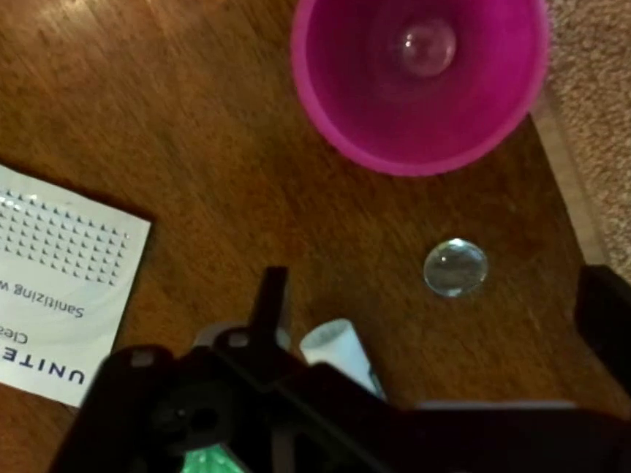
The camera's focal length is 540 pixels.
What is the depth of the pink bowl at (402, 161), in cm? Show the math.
Physical size: about 5.9 cm
Opposite edges: (292, 61), (548, 61)
Size in the image = 548 - 292 = 256 px
Depth = focal length * physical size / size in the image = 540 * 5.9 / 256 = 12.4 cm
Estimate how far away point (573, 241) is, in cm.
17.5
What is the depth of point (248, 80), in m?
0.158
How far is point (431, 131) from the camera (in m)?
0.146
